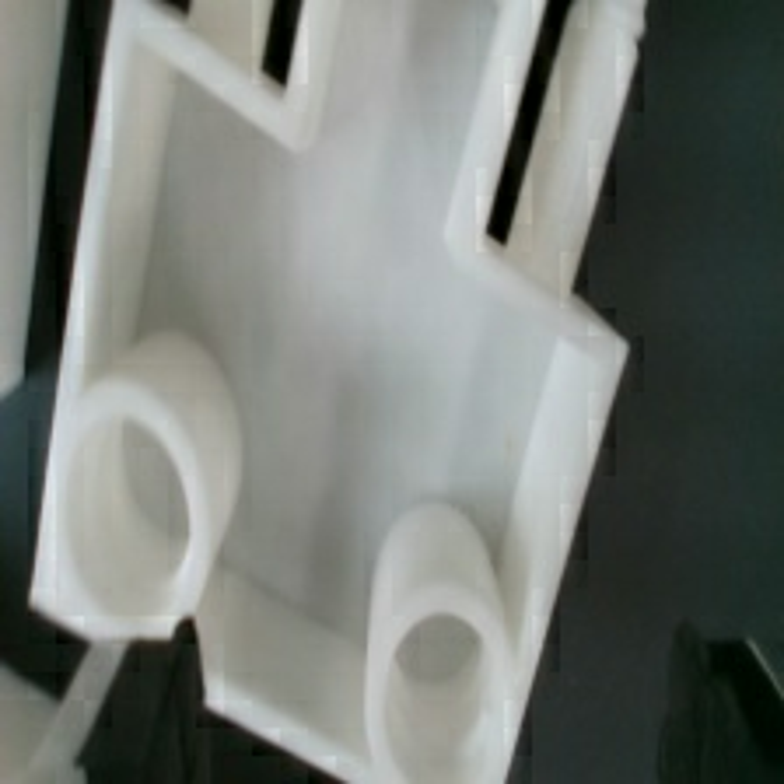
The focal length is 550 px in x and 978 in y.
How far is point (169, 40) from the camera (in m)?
0.10
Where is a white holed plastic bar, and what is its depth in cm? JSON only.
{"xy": [288, 421], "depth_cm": 13.5}
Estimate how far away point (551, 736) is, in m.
0.15
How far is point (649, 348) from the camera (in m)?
0.14
